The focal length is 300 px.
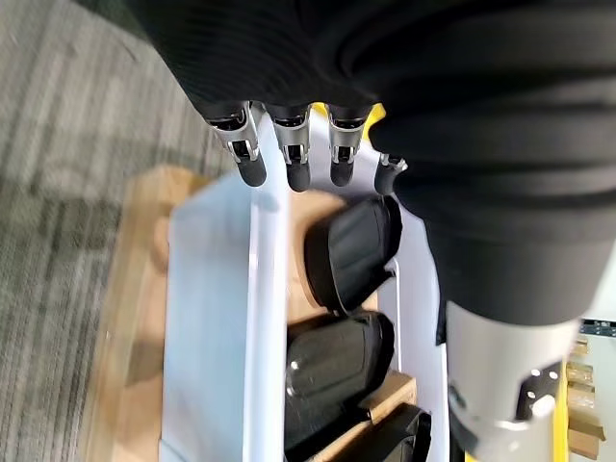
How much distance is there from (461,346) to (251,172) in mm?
133

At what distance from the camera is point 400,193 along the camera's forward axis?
0.066 meters

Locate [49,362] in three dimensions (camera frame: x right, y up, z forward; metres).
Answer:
(-0.319, -0.139, 0.364)

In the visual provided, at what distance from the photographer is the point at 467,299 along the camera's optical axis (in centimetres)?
6.0

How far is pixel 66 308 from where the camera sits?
376 millimetres

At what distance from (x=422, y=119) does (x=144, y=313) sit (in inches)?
13.70

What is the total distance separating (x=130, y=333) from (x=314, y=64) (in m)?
0.347

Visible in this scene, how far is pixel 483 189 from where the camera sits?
48mm

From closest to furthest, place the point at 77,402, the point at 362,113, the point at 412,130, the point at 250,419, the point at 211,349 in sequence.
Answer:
the point at 412,130, the point at 362,113, the point at 250,419, the point at 211,349, the point at 77,402

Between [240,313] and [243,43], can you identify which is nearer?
[243,43]

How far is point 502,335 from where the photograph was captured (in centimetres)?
5.8

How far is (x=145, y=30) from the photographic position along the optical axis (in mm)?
68

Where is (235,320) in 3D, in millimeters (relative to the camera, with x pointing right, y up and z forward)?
(-55, -52, 213)

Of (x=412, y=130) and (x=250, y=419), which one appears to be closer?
(x=412, y=130)

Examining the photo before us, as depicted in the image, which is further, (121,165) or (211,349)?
(121,165)

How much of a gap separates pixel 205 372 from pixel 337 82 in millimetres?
249

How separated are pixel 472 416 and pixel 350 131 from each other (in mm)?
120

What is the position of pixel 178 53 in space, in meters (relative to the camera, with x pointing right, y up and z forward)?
(-0.033, 0.047, 0.074)

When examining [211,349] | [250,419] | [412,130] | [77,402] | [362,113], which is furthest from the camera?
[77,402]

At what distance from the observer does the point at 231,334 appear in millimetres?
217

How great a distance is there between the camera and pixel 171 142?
1.558 ft

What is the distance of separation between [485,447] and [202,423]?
23.5cm

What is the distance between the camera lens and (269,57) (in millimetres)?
70
